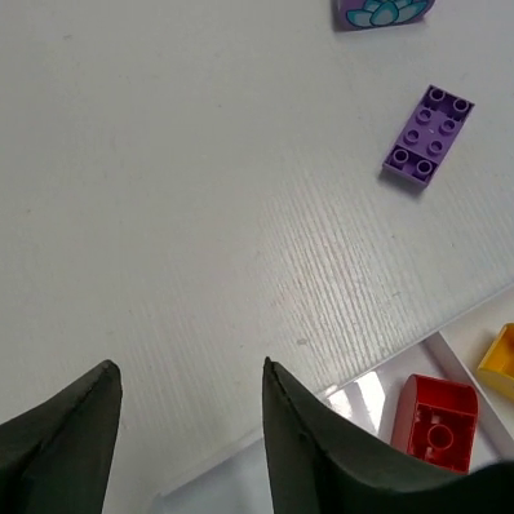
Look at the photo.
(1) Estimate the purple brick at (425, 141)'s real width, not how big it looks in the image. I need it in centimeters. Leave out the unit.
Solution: 3.1
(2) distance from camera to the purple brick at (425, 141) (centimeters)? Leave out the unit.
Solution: 31.9
